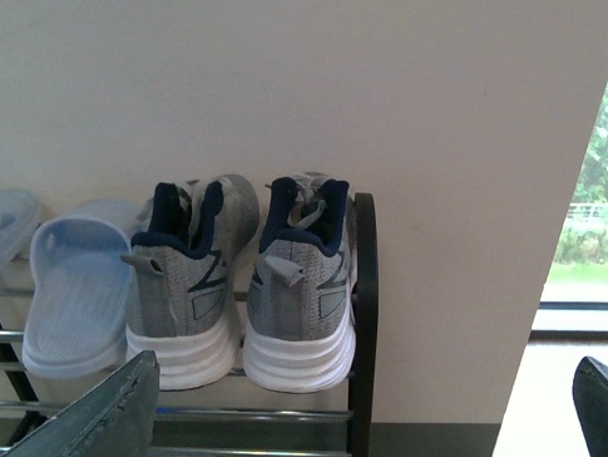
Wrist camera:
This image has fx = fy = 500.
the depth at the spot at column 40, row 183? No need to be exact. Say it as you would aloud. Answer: fifty-seven centimetres
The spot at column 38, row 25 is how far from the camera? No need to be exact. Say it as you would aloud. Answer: forty-nine centimetres
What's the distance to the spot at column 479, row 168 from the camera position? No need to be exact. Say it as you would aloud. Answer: fifty-four centimetres
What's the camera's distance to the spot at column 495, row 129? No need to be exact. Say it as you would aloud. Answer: fifty-one centimetres
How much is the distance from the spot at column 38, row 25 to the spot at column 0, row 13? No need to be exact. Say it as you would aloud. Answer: three centimetres
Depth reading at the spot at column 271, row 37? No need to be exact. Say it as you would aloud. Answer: forty-eight centimetres
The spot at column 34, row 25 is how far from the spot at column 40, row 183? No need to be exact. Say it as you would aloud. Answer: seventeen centimetres
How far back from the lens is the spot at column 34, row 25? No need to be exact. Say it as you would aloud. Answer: forty-nine centimetres
